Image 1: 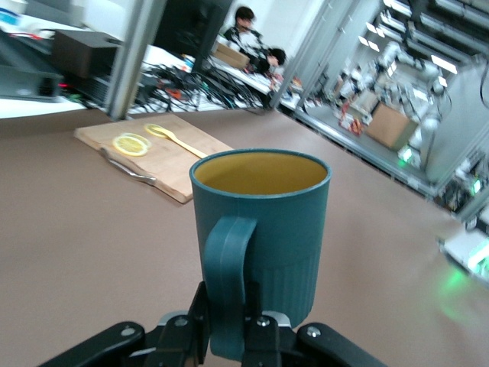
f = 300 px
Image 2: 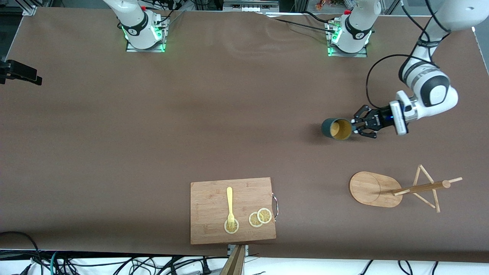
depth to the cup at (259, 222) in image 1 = 129 millimetres.
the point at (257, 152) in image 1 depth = 186 millimetres.
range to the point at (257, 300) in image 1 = 137 millimetres.
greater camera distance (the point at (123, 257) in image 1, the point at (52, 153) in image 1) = The point at (52, 153) in image 1.
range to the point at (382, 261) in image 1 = 680 millimetres.
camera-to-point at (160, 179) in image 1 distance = 506 millimetres.
